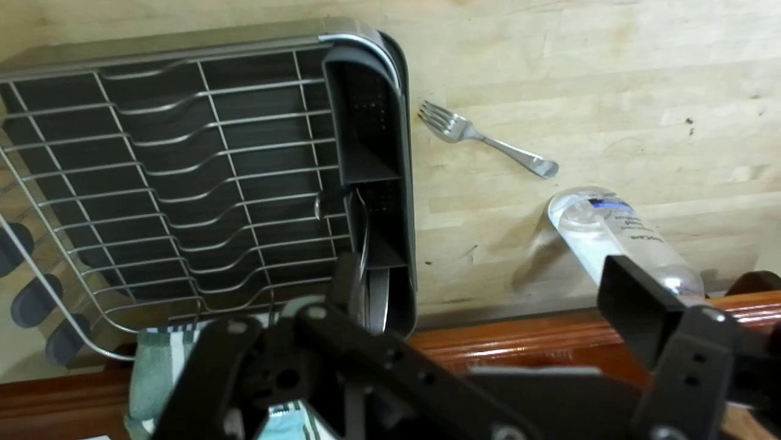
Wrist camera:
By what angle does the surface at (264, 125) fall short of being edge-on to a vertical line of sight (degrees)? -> 87
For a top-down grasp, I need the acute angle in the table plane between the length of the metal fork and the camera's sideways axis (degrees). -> 24
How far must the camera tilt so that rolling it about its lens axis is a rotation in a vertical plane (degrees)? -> 56
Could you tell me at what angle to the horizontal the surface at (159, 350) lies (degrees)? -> 40
